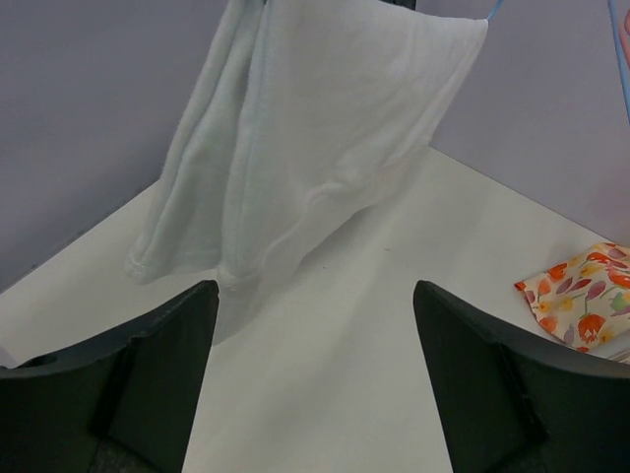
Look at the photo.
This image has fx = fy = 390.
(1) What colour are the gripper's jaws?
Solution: black
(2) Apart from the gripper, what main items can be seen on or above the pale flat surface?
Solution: a white cloth, a floral-patterned cloth and thin blue strips
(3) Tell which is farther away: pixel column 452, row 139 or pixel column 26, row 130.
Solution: Pixel column 452, row 139, I'd say.
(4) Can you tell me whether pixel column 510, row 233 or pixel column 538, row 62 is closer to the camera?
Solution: Pixel column 538, row 62.
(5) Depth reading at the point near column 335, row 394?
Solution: The point near column 335, row 394 sits about 47.8 centimetres away.
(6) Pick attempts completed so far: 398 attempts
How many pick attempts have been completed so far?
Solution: 398 attempts
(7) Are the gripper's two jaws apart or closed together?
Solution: apart
